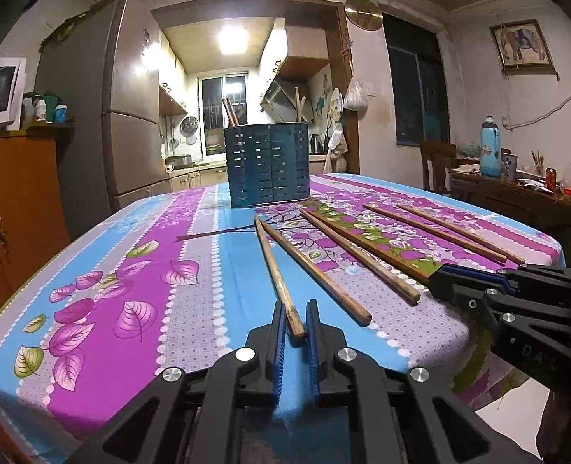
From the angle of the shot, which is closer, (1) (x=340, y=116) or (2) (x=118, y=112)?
(2) (x=118, y=112)

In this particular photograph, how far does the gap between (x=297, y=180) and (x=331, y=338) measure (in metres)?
0.349

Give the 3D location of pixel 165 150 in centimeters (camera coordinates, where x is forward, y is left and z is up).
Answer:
(301.9, 172.7, 118.9)

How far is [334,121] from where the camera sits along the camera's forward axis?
165.3cm

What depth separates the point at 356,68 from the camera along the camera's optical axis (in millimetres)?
1397

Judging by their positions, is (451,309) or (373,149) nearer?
(451,309)

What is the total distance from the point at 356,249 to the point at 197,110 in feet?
12.367

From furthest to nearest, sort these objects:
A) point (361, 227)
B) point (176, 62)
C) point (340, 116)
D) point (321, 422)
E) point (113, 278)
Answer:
point (176, 62), point (340, 116), point (361, 227), point (113, 278), point (321, 422)

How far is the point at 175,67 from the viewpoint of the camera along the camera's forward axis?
216.6cm

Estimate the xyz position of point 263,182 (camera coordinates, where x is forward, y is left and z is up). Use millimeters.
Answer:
(397, 36, 83)

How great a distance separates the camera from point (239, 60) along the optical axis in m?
2.776

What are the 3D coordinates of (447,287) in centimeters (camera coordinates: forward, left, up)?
(12.1, -10.1, -3.3)

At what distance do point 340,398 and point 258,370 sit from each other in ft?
0.096

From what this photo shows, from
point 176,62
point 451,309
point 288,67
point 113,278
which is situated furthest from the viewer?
point 176,62

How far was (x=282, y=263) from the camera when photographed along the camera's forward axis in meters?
0.197

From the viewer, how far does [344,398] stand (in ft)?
0.198

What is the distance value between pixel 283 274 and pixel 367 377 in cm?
12.1

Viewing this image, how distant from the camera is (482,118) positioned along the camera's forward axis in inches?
59.89

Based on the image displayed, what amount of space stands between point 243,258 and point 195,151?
3581 millimetres

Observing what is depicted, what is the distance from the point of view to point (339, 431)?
73 millimetres

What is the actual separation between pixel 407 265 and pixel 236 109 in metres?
3.883

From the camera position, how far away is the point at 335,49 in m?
1.447

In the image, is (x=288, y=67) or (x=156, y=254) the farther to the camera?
(x=288, y=67)
